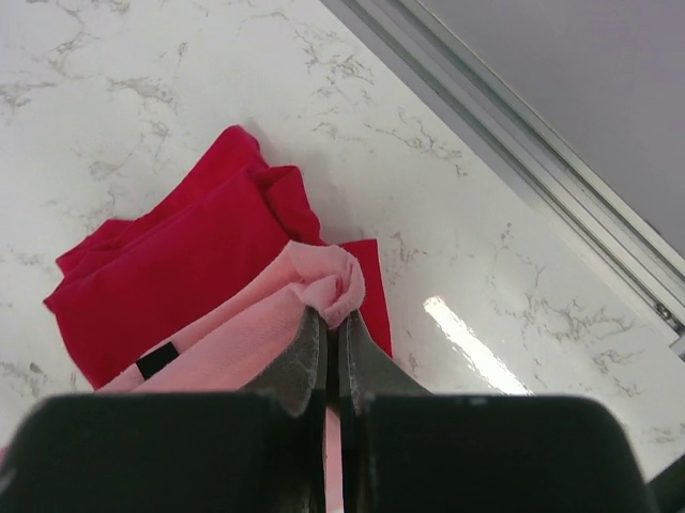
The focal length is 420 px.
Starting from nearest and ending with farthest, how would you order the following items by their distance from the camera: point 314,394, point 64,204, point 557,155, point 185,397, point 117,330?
1. point 185,397
2. point 314,394
3. point 117,330
4. point 557,155
5. point 64,204

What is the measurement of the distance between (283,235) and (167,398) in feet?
0.824

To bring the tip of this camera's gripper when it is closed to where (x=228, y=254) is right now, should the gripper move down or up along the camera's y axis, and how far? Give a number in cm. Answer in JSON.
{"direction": "up", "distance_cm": 2.3}

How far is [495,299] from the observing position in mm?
318

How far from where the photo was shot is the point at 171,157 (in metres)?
0.363

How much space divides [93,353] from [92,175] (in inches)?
6.63

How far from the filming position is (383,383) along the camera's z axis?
0.081 meters

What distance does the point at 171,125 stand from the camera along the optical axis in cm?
36.5

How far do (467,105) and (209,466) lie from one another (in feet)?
1.170

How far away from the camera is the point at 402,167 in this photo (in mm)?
334

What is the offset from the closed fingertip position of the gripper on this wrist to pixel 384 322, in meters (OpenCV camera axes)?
(0.033, 0.025, 0.148)

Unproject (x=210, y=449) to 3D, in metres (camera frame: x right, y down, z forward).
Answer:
(-0.010, 0.015, 0.031)

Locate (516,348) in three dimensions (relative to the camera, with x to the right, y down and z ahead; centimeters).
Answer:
(13.3, 6.9, 31.4)

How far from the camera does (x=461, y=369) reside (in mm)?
319

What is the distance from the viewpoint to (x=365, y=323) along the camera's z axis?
294 millimetres

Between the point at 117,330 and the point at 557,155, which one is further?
the point at 557,155

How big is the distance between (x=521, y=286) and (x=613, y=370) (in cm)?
8.8

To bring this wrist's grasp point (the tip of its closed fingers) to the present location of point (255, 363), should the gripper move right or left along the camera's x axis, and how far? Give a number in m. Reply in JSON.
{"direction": "left", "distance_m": 0.030}

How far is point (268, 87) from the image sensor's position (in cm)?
35.4

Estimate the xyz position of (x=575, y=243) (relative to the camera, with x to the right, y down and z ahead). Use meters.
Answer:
(0.179, -0.011, 0.317)

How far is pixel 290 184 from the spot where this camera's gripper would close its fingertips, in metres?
0.161

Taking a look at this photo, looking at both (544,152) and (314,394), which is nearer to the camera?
(314,394)

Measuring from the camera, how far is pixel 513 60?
0.326 metres

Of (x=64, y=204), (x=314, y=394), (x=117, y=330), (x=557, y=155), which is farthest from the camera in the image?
(x=64, y=204)

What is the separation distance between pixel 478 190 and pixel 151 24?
32.4 centimetres

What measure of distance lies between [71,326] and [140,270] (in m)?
0.063

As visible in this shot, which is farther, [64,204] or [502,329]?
[64,204]
